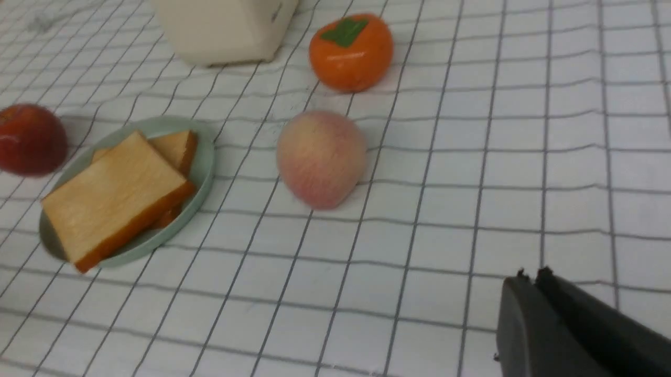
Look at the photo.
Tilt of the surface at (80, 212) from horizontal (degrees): 1
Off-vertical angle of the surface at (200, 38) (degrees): 1
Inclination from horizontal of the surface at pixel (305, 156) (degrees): 40
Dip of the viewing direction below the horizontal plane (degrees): 48
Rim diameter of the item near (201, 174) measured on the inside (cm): 18.4
